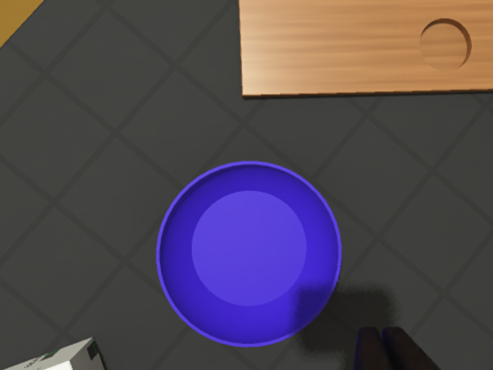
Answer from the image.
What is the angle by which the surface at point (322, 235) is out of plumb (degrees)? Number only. 35
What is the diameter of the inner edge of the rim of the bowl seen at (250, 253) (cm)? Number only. 9.8
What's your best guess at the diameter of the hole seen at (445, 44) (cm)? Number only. 3.3
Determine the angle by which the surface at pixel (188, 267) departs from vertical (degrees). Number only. 45
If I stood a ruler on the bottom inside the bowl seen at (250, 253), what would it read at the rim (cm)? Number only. 2.6
